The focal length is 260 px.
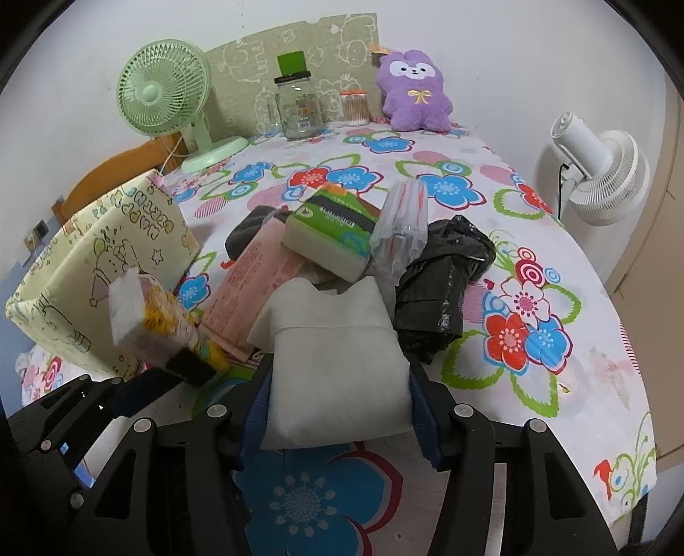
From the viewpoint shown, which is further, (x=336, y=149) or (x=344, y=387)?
(x=336, y=149)

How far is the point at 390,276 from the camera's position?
15.2cm

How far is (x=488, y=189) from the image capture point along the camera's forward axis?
0.804 feet

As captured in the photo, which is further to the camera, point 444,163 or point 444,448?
point 444,163

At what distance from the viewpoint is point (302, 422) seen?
0.09 meters

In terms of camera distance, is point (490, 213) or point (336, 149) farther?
point (336, 149)

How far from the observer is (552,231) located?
189 mm

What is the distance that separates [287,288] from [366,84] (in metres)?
0.58

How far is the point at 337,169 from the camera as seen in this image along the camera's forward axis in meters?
0.32

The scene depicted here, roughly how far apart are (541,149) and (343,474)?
830 millimetres

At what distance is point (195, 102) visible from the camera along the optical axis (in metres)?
0.34

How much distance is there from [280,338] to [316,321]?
0.02 m

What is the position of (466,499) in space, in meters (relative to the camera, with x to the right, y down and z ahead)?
(0.029, 0.047, 0.041)

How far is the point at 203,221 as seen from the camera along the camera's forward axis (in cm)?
28.2

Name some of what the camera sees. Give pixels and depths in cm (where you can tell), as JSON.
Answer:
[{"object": "white folded pack", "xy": [338, 372], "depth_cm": 10.2}, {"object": "flower-print tablecloth", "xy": [535, 265], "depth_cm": 16.5}, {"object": "yellow-printed tissue pack", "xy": [150, 321], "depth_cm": 9.1}, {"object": "pale yellow fabric bin", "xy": [98, 274]}]

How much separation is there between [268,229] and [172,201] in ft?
0.37

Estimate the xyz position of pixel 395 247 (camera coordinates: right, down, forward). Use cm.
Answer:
(3.1, -2.6, 14.4)

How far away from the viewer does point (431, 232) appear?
0.519 ft
